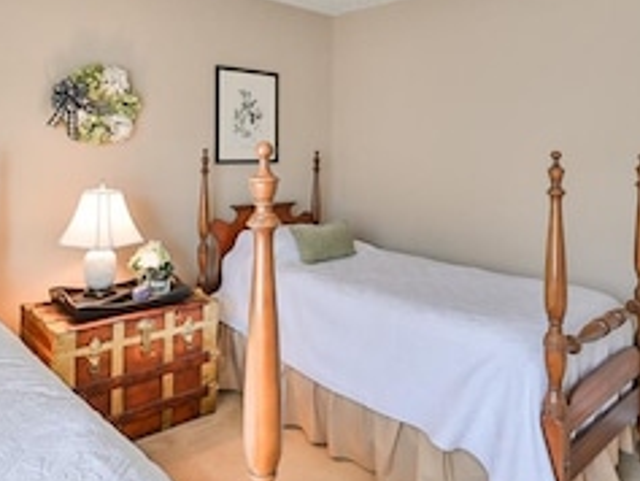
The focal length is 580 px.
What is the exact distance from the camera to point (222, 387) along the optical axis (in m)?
3.58

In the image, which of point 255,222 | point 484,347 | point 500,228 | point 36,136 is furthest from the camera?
point 500,228

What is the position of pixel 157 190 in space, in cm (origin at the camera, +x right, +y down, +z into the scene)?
(-100, -34, 340)

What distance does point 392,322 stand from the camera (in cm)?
268

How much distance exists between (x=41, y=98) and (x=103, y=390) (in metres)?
1.48

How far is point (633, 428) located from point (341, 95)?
2727 millimetres

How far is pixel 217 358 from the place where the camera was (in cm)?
322

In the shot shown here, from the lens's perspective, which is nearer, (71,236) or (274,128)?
(71,236)

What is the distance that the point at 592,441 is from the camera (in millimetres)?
2532

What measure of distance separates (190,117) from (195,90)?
0.58ft

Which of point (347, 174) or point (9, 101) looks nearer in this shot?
point (9, 101)

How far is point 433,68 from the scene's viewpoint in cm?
389

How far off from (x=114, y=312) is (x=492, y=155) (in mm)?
2395

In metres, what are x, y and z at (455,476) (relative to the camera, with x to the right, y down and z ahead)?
(0.48, 0.85, 2.50)

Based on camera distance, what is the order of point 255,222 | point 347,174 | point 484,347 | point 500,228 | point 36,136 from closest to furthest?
point 255,222
point 484,347
point 36,136
point 500,228
point 347,174

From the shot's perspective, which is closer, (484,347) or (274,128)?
(484,347)

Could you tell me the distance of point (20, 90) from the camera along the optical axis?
8.97ft

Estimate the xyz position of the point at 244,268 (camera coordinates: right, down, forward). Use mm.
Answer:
(-474, 115, 3430)

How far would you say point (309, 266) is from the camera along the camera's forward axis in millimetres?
3380

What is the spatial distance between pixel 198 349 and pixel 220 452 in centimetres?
51

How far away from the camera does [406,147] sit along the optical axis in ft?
13.5

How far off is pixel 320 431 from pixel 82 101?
6.68 ft

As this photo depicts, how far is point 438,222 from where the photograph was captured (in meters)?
4.01
